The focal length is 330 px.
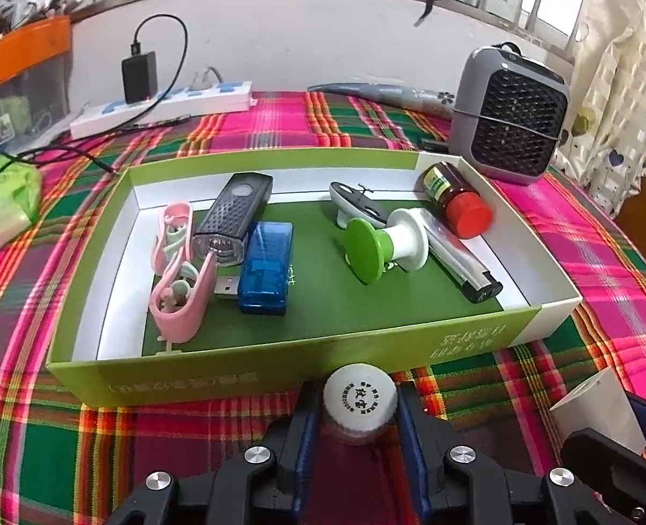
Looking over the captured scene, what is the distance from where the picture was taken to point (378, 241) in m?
0.147

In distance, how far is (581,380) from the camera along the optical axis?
13.2 centimetres

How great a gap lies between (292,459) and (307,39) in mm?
634

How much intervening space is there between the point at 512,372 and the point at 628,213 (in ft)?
3.295

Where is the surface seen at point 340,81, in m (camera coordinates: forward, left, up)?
(0.572, -0.026, 0.351)

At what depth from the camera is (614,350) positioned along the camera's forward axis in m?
0.147

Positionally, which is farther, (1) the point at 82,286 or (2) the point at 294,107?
(2) the point at 294,107

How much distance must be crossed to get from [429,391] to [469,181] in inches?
6.35

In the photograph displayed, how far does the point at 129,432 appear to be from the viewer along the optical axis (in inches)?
4.05

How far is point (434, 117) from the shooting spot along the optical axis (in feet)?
1.426

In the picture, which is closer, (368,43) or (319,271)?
(319,271)

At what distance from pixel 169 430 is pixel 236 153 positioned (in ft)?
0.528

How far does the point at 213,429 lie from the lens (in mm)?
110

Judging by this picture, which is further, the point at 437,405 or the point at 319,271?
the point at 319,271

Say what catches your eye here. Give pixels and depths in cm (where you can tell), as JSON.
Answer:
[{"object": "pink clip", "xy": [177, 284], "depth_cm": 14.1}, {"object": "green-and-white box", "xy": [303, 355], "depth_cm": 10.6}, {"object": "green bag", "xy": [2, 193]}, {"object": "white printed cap", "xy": [361, 398], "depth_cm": 10.5}, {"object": "grey fan heater", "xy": [513, 112], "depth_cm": 24.4}, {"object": "white power strip", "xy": [167, 106], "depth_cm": 34.5}]

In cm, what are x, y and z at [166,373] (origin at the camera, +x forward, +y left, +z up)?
(9.8, 5.3, -3.5)

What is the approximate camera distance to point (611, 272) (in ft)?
0.689

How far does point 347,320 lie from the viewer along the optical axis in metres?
0.151
